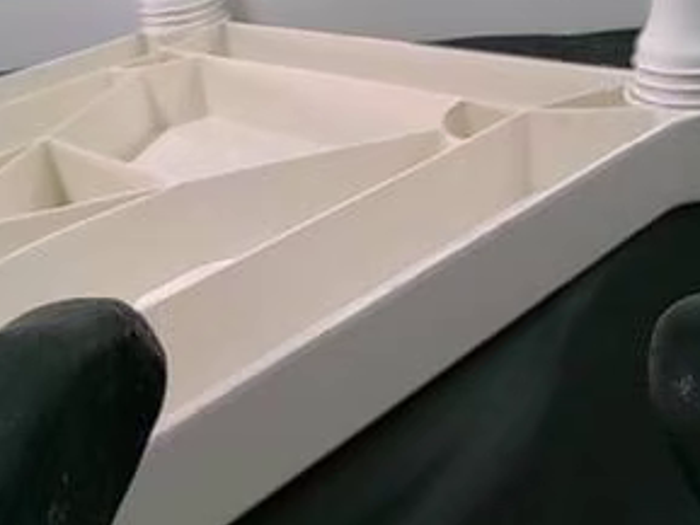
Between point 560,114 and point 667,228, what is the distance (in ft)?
0.172

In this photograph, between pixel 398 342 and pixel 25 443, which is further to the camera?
pixel 398 342

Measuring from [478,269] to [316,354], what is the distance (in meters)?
0.056

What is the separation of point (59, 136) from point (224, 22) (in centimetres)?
15.0

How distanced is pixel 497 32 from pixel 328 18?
3.81 inches

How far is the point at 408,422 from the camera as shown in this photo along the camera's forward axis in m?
0.247

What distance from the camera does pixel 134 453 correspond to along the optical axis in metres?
0.096

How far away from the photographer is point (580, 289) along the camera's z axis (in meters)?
0.298

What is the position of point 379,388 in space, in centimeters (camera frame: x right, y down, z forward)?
(0.7, 3.1, 24.0)

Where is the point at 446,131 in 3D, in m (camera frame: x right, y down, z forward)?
(0.036, -0.049, 0.365)

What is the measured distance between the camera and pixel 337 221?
277 millimetres

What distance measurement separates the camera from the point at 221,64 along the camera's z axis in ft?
1.618

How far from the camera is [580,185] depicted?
282 mm

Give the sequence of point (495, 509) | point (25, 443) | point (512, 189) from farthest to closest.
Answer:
point (512, 189)
point (495, 509)
point (25, 443)

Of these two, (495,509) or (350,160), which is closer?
(495,509)

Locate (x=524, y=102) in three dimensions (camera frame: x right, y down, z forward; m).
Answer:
(0.064, -0.059, 0.363)

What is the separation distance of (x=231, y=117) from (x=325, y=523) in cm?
31.6

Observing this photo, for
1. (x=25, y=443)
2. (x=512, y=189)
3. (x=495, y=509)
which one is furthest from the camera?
(x=512, y=189)

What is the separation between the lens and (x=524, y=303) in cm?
27.7

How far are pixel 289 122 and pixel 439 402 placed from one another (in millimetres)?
240

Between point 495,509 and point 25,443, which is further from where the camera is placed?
point 495,509

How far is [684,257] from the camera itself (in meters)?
0.309

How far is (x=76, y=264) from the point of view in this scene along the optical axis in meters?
0.298
